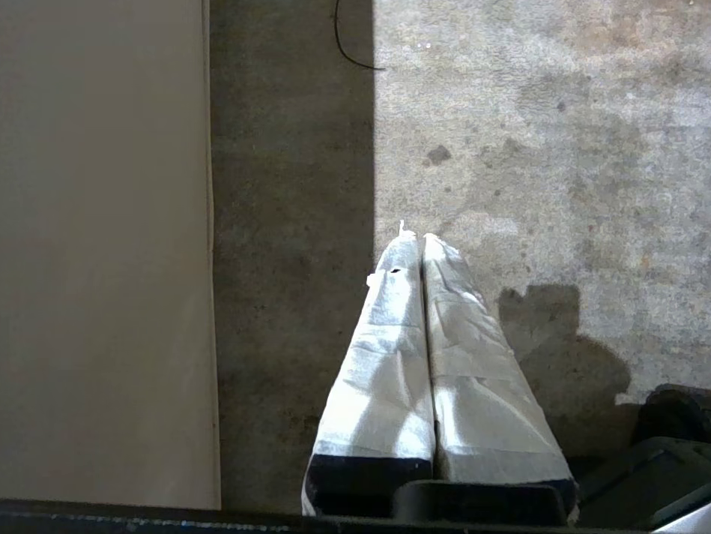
Taking depth into account, pixel 563,250 and pixel 344,334 are 25.8 centimeters apart.
Pixel 135,243 appears at a camera distance of 24.0 centimeters.
The direct distance between pixel 533,103 and pixel 583,301 works out to 22.1 centimeters.
